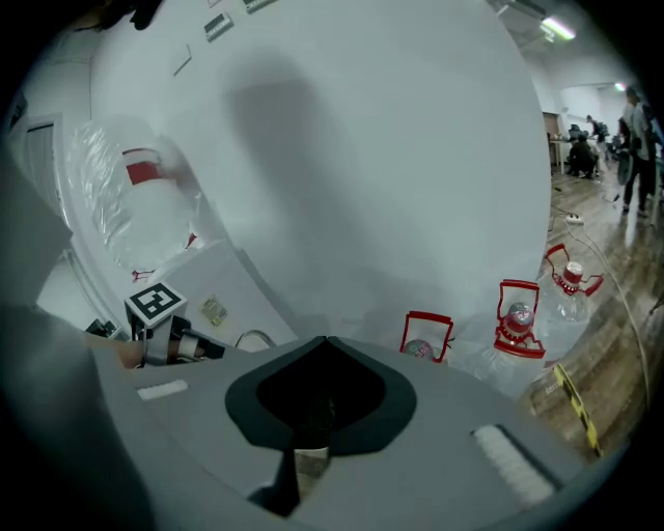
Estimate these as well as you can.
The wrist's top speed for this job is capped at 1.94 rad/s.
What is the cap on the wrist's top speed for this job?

The wrist's top speed is capped at 1.94 rad/s.

Estimate the distance from the camera to the spot at pixel (252, 136).

10.8 inches.

Estimate the distance from the camera to the spot at pixel (362, 340).

22.9 inches.

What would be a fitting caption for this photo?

A fisheye view from a gripper shows large bottles with red handles beside a white wall, with people in the room beyond.

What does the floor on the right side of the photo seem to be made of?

The floor seems to be made of wood or wood-look planks.

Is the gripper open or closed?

It's hard to tell

Which of the two, the spot at pixel (406, 296) or the wall seen at (342, 157), is further from the camera?

The spot at pixel (406, 296).

